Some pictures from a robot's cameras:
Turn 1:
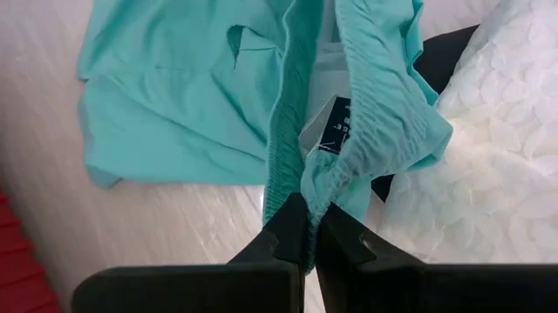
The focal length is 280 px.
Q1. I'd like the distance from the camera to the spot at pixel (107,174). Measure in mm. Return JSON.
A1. {"value_mm": 319}

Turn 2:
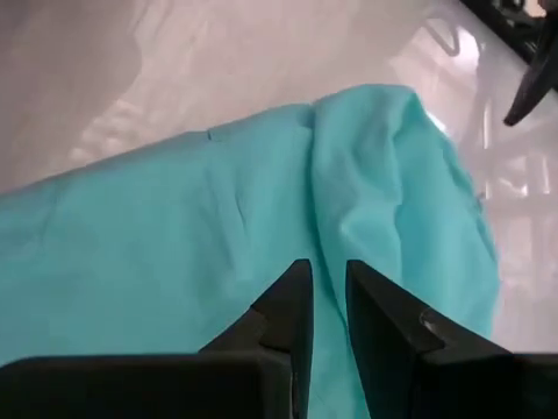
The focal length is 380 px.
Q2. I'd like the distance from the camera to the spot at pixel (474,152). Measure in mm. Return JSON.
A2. {"value_mm": 418}

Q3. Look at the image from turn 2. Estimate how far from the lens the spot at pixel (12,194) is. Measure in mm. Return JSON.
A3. {"value_mm": 188}

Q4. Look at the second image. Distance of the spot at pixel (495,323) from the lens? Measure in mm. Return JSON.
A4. {"value_mm": 351}

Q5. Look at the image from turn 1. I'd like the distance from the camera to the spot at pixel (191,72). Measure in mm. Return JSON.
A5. {"value_mm": 302}

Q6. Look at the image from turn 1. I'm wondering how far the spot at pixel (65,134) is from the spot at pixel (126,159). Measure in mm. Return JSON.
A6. {"value_mm": 111}

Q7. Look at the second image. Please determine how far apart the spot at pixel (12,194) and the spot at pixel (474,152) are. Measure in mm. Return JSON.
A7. {"value_mm": 425}

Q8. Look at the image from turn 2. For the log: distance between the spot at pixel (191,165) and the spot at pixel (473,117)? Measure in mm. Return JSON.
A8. {"value_mm": 364}

